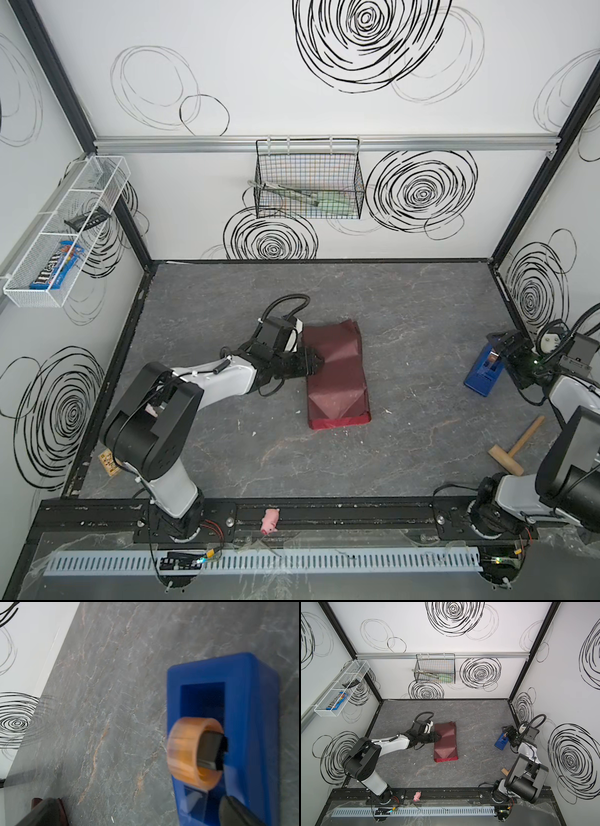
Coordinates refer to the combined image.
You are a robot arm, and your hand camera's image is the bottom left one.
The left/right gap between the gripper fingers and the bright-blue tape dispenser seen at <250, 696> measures 57 mm right.
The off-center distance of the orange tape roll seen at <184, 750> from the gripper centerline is 26 mm right.
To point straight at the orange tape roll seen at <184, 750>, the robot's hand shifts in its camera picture up.
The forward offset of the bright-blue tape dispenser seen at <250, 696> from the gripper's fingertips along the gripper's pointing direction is 26 mm.
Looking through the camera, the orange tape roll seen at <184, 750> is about 111 mm away.
